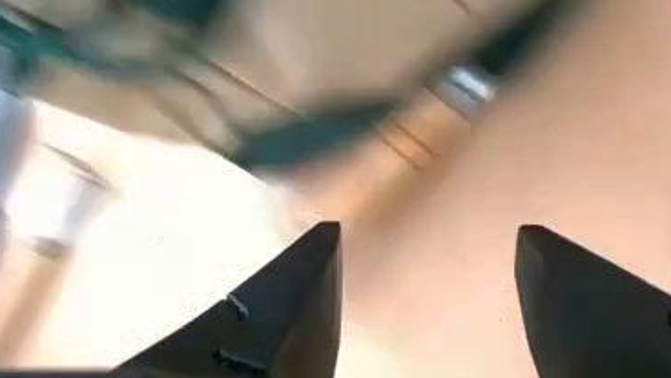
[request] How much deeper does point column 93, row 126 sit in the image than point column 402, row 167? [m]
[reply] 0.174 m
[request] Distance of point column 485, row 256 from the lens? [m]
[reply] 0.189 m
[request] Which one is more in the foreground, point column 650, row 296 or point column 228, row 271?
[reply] point column 650, row 296
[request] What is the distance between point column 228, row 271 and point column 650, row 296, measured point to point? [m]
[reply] 0.214 m
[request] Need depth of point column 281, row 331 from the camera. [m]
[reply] 0.069 m
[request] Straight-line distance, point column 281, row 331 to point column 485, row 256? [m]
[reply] 0.132 m
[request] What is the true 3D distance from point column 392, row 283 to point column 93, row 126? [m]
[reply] 0.265 m
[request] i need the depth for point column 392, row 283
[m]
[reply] 0.210 m
